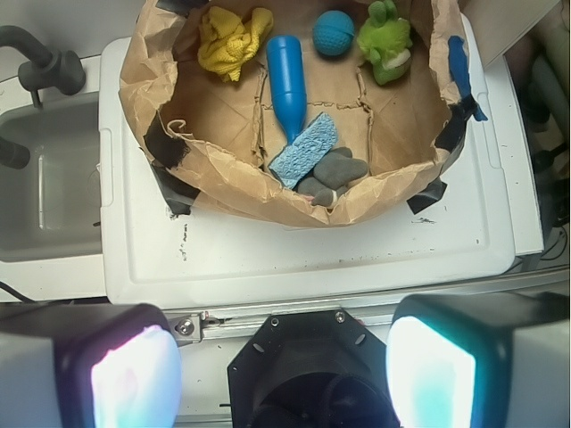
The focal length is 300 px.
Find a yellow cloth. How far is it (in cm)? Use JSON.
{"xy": [234, 40], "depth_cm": 26.1}
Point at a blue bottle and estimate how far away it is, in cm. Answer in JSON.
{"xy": [287, 81], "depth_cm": 26.2}
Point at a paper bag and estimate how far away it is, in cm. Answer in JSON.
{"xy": [213, 184], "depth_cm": 17.2}
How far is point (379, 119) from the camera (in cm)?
28.3
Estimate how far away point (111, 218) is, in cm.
29.3
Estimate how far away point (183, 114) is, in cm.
29.6
